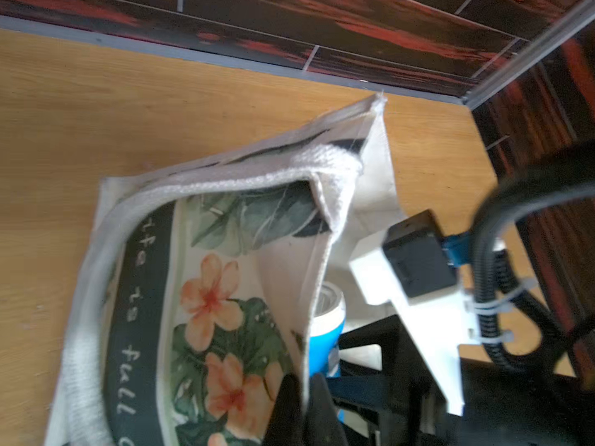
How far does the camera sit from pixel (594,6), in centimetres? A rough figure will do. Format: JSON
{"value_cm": 56}

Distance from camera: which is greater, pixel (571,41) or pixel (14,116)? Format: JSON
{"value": "pixel (571,41)"}

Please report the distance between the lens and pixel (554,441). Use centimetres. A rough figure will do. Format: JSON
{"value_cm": 13}

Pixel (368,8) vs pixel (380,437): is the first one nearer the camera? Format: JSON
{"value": false}

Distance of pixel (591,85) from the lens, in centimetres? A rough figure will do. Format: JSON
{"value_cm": 58}

